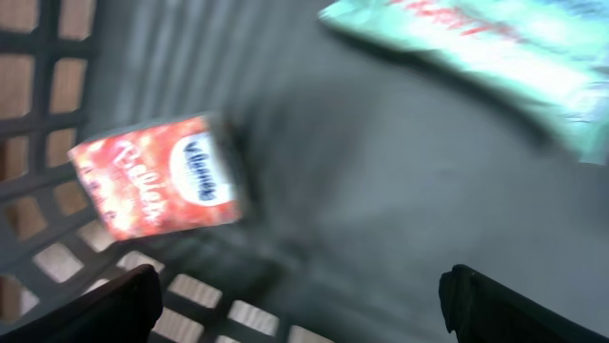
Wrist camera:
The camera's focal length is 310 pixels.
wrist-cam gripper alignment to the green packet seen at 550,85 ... right: 9.0 centimeters; up: 5.2 centimeters
